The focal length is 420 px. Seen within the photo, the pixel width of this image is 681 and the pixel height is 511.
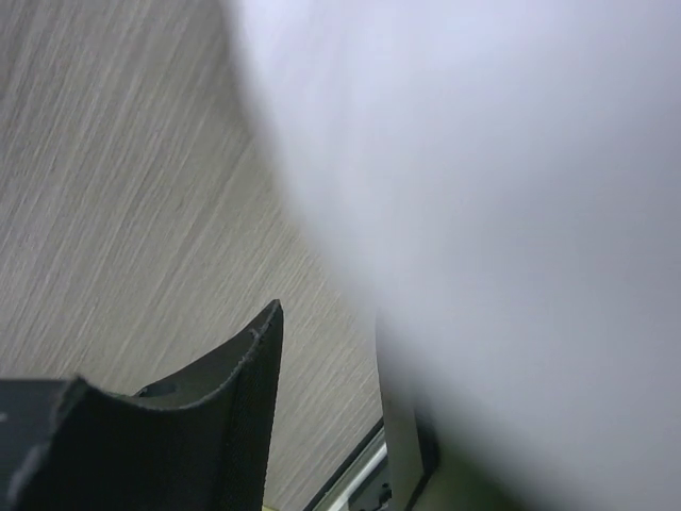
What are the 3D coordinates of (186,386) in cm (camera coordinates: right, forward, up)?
(-2.8, 7.5, -2.3)

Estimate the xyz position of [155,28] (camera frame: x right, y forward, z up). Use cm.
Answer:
(-12.2, 27.2, 15.1)

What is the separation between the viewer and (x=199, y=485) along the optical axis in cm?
6.1

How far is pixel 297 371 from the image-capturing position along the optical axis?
368 millimetres

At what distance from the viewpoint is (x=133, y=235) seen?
0.318 metres

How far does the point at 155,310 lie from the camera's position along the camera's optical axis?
13.39 inches

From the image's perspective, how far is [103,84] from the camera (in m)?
0.281

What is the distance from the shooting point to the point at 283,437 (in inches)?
15.42

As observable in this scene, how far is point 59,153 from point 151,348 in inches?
6.56

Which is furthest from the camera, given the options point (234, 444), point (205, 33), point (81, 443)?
point (205, 33)

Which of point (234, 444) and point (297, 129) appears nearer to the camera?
point (234, 444)

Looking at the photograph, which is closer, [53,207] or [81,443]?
[81,443]

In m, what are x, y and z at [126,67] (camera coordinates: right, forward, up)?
(-0.145, 0.279, 0.128)

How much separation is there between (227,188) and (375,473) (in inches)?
12.26

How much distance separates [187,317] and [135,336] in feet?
0.159

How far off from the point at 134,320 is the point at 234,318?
0.082 metres

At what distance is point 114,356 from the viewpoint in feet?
1.156

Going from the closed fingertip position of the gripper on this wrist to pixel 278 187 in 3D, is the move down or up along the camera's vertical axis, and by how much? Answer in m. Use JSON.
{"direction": "up", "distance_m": 0.070}

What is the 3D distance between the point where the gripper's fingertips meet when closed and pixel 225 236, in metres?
0.197

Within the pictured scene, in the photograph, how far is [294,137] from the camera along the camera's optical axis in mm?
300

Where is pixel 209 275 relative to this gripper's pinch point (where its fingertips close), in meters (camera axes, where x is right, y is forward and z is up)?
(-0.102, 0.183, 0.004)

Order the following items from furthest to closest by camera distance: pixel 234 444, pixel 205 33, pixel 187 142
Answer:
pixel 187 142
pixel 205 33
pixel 234 444

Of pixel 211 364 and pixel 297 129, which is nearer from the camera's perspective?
pixel 211 364

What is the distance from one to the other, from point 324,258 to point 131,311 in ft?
0.537

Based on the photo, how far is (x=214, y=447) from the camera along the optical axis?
6.1 centimetres

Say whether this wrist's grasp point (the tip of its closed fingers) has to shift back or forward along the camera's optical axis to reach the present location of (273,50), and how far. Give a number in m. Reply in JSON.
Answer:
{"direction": "forward", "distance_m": 0.131}

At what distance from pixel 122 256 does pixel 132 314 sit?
0.167 ft
